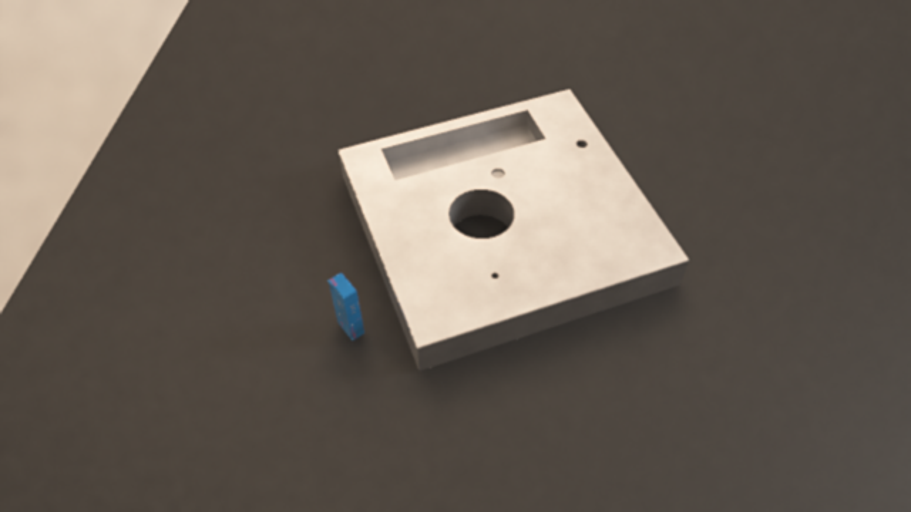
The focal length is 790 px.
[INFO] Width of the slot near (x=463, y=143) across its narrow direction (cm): 3.9
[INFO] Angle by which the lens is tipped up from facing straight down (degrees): 37
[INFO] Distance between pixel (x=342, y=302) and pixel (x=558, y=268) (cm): 16.1
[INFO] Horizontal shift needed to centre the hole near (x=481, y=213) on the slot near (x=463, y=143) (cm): 7.9
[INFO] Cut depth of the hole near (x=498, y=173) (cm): 0.3
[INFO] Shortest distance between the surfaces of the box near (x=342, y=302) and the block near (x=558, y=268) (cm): 2.8
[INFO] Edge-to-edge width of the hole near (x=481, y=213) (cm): 5.2
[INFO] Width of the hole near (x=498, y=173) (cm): 1.1
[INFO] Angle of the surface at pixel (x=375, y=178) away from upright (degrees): 90
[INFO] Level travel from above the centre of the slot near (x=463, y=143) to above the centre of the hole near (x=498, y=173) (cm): 4.4
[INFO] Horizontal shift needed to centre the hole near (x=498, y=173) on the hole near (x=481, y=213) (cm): 4.5
